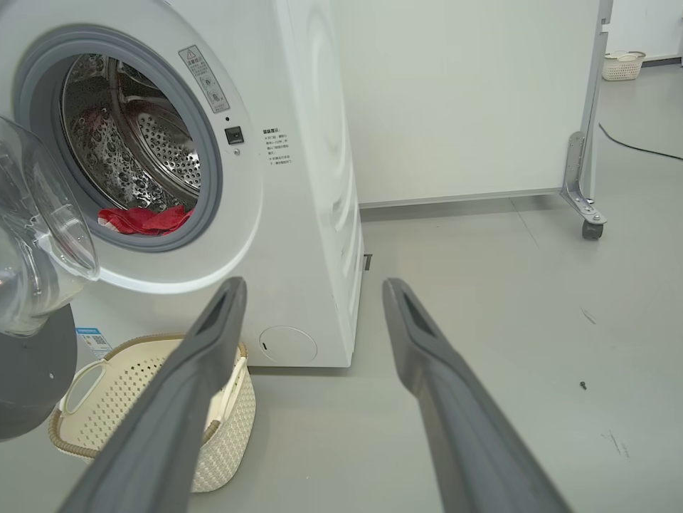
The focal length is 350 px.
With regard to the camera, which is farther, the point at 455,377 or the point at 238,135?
the point at 238,135

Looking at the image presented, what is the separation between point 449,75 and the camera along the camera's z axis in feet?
2.614

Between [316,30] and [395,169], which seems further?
[395,169]

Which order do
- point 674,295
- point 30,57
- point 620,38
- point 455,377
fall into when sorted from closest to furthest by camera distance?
point 455,377
point 30,57
point 674,295
point 620,38

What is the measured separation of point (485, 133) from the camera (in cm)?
86.2

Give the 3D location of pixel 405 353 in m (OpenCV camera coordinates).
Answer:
(0.015, 0.024, 0.088)

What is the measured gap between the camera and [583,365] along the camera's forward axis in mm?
572

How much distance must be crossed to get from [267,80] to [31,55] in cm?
29.8

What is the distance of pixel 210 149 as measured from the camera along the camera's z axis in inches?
16.22

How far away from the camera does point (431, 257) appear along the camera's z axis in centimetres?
86.7

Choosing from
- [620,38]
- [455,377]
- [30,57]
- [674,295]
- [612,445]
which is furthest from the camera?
[620,38]

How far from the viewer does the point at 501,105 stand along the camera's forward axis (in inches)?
32.44

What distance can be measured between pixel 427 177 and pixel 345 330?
1.765 feet

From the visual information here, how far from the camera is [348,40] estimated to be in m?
0.771

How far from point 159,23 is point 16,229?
24.8 cm

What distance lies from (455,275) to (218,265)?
0.520 m

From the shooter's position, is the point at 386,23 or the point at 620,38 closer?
the point at 386,23

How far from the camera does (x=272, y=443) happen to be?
0.516m

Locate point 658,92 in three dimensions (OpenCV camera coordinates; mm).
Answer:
(1396, -724, 1639)

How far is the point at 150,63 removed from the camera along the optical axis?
0.358 meters

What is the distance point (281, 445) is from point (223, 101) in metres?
0.475

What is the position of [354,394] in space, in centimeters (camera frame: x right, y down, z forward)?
(2.0, 22.2, 57.4)

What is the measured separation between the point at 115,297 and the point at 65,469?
286mm
